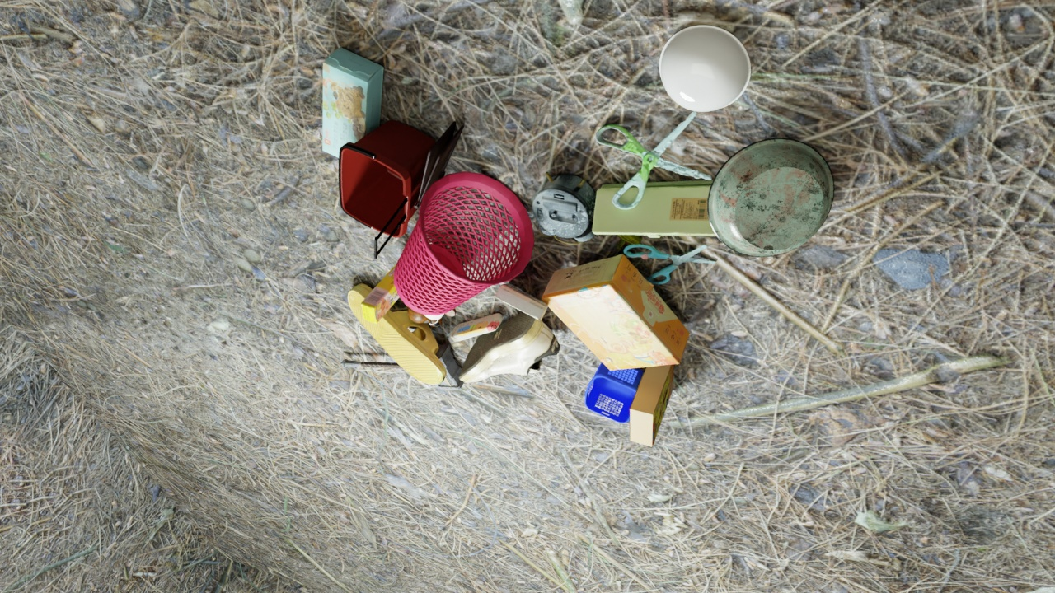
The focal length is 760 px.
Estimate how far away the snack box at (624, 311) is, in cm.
119.6
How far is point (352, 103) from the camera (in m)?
1.127
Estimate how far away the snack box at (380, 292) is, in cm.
134.1
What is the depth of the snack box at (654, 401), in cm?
128.4
